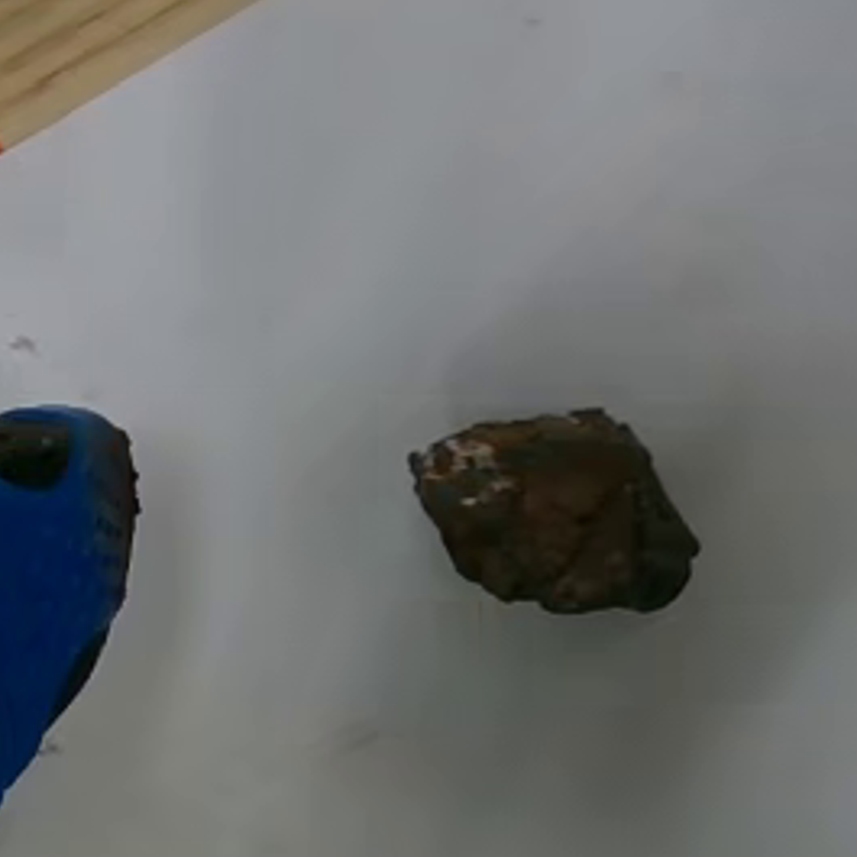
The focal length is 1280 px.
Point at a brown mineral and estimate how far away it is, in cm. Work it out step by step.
Pixel: (551, 509)
Edges: (439, 534), (670, 503)
Apparent size = sqrt((670 - 439)**2 + (534 - 503)**2) = 233 px
Real size ~ 2.2 cm
Depth = focal length * real size / apparent size = 1280 * 2.2 / 233 = 12.1 cm
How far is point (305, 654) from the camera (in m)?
0.14
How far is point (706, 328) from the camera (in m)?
0.13
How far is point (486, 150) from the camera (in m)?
0.12
